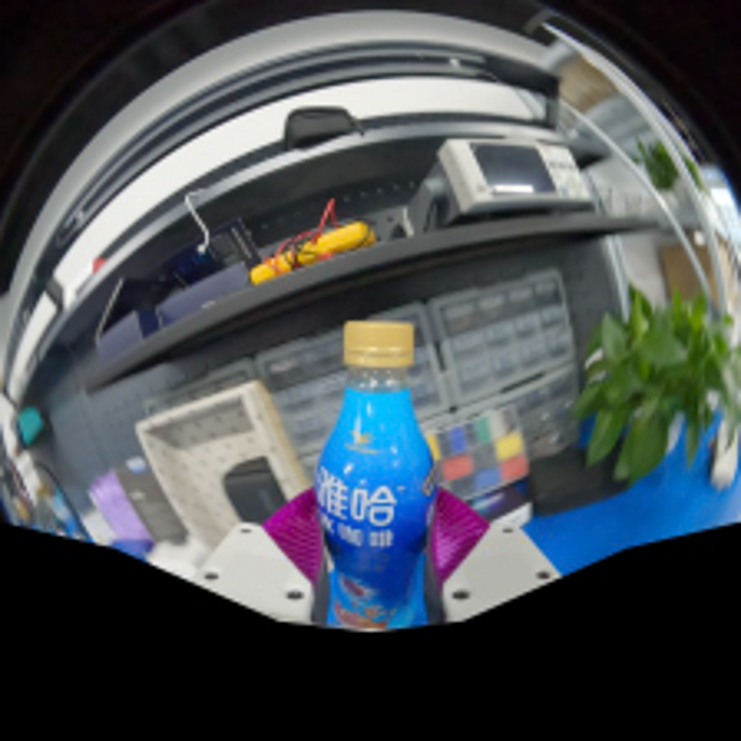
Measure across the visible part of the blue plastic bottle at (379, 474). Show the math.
Real size ≈ 4.6 cm
Opposite edges: (315, 474), (435, 474)
Size in pixels = 435 − 315 = 120 px
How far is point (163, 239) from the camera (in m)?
0.40
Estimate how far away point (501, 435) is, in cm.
43.6
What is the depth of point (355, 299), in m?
0.60
